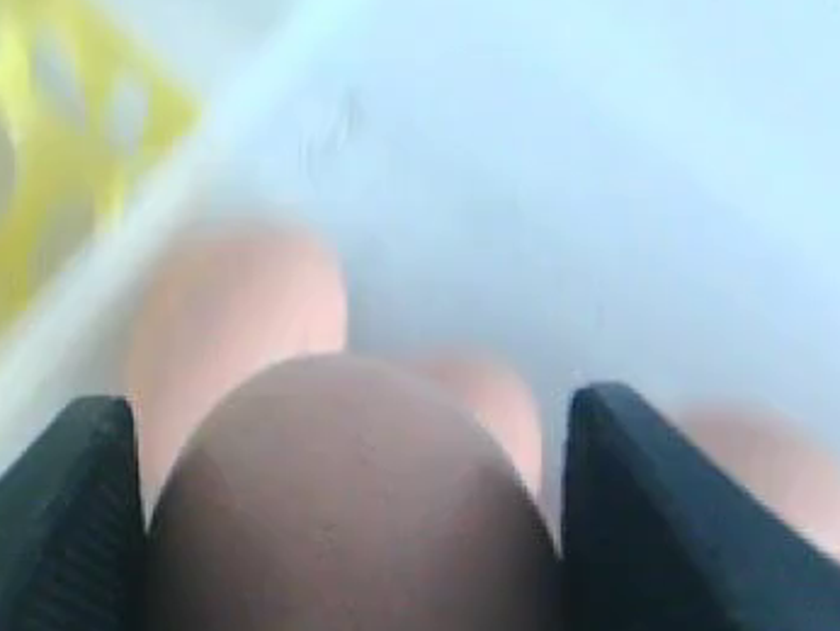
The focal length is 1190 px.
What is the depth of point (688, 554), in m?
0.084
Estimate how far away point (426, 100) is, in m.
0.295
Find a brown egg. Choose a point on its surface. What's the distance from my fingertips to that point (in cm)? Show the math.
Where the fingertips would meet: at (349, 484), depth ≈ 12.0 cm
Brown egg: at (355, 595), depth ≈ 10.1 cm
Ahead = object depth - fingertip depth = 10.1 - 12.0 = -1.9 cm
Right of the fingertips ≈ 0.0 cm
Down from the fingertips ≈ 0.4 cm
Total distance = √(ahead² + right² + down²) = √((-1.9)² + 0.0² + 0.4²) = 1.9 cm
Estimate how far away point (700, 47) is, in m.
0.320
